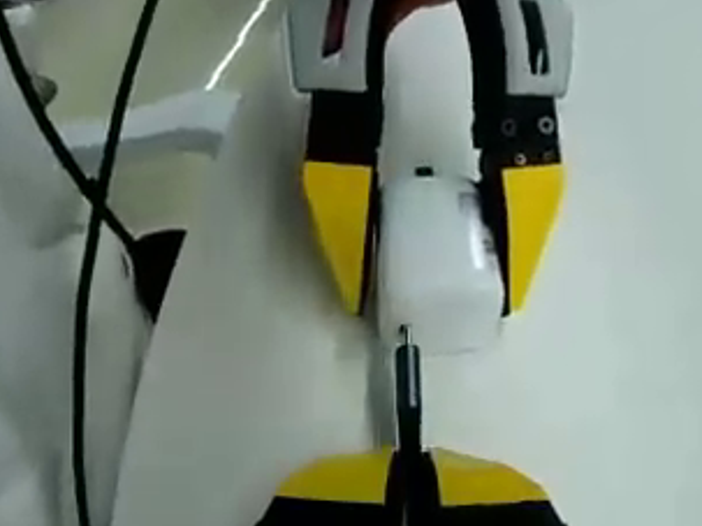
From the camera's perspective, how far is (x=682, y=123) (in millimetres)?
232

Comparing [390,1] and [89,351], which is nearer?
[390,1]

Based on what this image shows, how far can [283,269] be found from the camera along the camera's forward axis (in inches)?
7.06

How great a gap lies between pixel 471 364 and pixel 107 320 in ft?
0.719

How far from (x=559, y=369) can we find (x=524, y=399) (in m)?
0.017

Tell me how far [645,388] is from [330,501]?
11.6cm

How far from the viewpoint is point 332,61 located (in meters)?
0.140

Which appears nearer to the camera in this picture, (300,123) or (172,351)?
(172,351)

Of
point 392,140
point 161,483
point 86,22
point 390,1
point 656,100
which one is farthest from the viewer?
point 86,22

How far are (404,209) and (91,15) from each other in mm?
2782

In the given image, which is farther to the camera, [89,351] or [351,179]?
[89,351]

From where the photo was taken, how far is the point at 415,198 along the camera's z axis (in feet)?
0.499

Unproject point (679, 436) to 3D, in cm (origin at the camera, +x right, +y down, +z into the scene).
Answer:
(10.6, 5.9, 12.7)

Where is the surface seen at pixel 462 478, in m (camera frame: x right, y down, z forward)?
(0.023, 0.046, 0.096)

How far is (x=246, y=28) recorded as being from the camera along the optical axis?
2086 millimetres

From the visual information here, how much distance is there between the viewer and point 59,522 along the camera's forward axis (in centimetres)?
17.1

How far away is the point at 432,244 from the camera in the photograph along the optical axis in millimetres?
143

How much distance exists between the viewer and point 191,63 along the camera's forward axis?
6.284 feet

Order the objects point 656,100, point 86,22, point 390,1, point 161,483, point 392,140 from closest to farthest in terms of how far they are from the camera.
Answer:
point 161,483 < point 390,1 < point 392,140 < point 656,100 < point 86,22

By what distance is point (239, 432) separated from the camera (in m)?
0.142

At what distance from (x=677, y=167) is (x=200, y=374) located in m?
0.239

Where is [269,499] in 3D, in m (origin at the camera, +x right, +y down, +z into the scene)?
(-0.025, 0.068, 0.129)

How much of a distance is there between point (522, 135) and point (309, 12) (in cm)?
7.7
